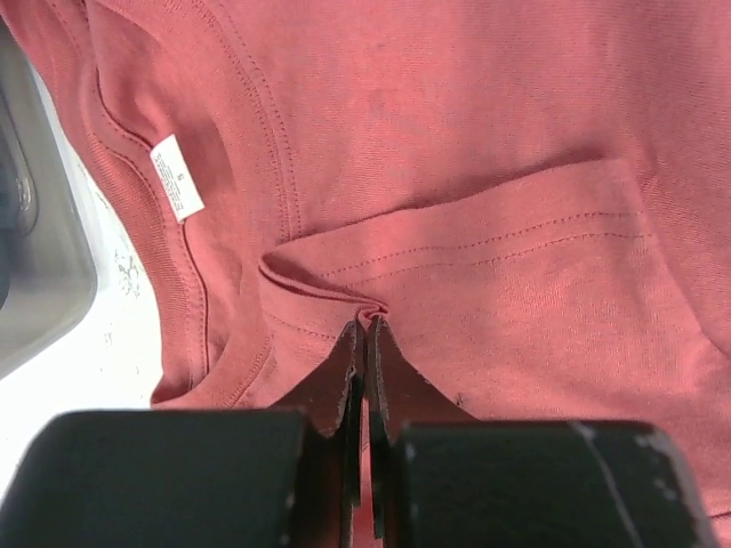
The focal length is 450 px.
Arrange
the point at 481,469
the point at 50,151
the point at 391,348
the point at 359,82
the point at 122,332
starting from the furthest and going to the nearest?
the point at 122,332
the point at 50,151
the point at 359,82
the point at 391,348
the point at 481,469

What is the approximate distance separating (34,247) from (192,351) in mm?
97

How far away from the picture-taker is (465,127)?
12.9 centimetres

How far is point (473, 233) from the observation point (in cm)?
13.6

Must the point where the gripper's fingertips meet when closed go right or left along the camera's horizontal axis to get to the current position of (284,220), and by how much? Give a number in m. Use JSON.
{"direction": "left", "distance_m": 0.029}

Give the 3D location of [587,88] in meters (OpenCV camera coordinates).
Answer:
(0.056, -0.049, 0.115)

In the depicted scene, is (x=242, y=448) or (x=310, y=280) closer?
(x=242, y=448)

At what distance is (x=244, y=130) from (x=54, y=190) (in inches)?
4.19

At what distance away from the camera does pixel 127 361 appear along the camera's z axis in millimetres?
222

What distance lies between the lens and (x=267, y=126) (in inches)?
5.89

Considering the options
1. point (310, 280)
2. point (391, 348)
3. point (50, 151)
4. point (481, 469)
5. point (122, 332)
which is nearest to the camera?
point (481, 469)

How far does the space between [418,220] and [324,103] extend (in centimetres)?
4.7

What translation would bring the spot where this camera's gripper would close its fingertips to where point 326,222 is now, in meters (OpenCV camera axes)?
(-0.014, -0.037, 0.006)

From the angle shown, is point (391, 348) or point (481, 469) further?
point (391, 348)

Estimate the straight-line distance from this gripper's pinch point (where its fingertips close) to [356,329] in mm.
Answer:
17

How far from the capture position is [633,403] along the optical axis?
0.460ft

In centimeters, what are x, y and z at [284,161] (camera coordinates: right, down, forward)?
(-2.9, -3.9, 15.2)

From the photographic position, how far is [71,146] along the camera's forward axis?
0.547 ft

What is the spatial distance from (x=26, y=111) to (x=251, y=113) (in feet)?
0.359

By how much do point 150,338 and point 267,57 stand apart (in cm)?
14.0

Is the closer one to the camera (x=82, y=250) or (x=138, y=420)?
(x=138, y=420)

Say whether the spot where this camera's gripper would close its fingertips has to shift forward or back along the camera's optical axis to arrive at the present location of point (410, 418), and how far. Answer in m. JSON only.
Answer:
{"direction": "back", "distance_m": 0.077}

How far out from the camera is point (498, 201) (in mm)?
131

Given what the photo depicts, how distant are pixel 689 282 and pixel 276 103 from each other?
134 mm

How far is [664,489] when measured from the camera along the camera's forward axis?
0.030 metres

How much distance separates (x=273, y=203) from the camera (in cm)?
15.9

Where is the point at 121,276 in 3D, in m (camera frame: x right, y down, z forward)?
(-0.113, 0.001, 0.201)
